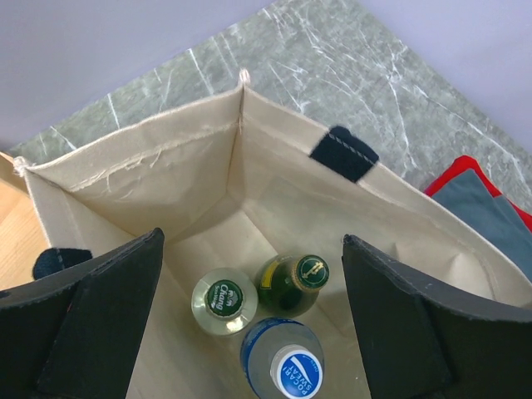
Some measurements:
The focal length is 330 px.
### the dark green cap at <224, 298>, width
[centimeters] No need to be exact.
3

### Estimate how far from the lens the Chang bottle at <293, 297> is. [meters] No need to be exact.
0.29

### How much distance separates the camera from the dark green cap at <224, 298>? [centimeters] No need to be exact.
25

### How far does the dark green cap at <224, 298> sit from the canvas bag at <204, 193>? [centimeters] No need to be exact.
14

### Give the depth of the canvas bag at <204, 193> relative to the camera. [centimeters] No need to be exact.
35

